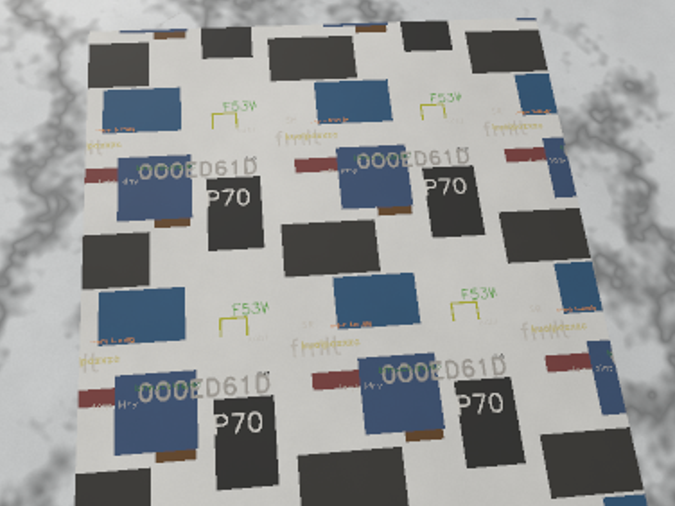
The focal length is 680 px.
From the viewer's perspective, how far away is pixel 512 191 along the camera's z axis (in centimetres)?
30.0

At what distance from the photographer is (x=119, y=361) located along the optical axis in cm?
26.0

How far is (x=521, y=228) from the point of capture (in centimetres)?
29.4

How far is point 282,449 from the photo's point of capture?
0.833 feet

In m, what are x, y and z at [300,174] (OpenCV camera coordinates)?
(-0.016, -0.033, 0.294)

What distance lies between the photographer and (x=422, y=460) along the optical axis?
257mm

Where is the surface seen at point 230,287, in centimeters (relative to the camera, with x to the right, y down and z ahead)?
(-4.3, 1.4, 27.4)

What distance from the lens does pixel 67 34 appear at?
310mm

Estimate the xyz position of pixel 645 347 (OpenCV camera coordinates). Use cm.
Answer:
(12.5, 3.8, 28.0)

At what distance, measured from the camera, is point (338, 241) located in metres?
0.285

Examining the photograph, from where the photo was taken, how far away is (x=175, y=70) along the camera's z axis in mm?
307

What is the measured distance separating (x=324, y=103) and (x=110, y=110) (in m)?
0.094

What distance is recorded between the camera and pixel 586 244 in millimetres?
294
